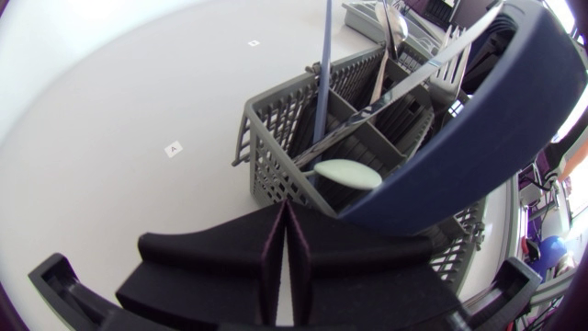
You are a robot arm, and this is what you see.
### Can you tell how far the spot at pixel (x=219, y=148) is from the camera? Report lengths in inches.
8.3 inches

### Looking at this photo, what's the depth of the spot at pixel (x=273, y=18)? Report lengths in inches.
15.8 inches

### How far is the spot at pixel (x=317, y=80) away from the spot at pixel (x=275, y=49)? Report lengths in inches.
8.6 inches

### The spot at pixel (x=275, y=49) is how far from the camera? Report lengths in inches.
12.9 inches

